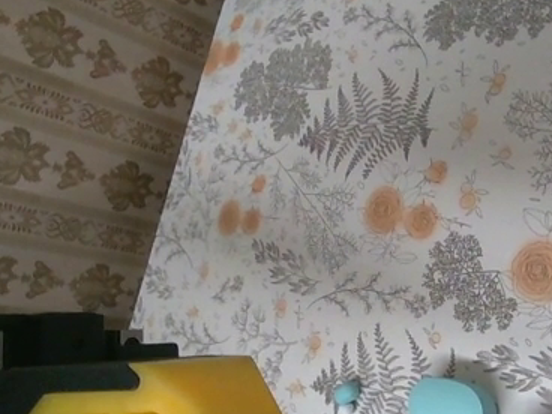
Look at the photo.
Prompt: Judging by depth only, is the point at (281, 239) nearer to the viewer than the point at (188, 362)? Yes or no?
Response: no

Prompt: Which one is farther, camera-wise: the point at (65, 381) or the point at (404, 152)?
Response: the point at (404, 152)

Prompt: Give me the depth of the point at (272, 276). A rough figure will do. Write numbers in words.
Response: five hundred sixty-eight millimetres

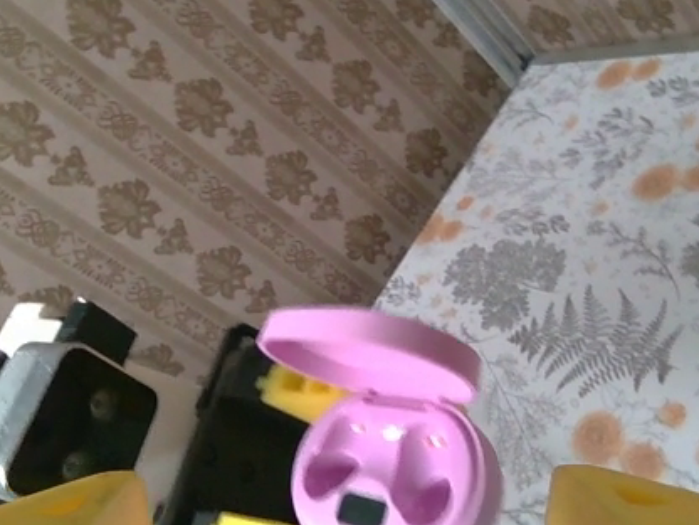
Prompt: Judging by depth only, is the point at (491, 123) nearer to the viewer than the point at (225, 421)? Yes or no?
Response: no

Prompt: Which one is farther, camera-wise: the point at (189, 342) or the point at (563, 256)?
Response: the point at (189, 342)

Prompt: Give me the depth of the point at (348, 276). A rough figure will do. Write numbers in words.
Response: eight hundred sixty-eight millimetres

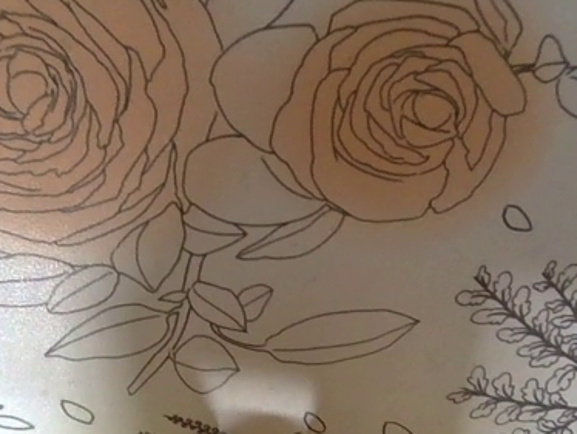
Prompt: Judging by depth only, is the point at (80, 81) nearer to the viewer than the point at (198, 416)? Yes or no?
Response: yes

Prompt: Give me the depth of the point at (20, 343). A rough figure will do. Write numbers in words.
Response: eighty millimetres

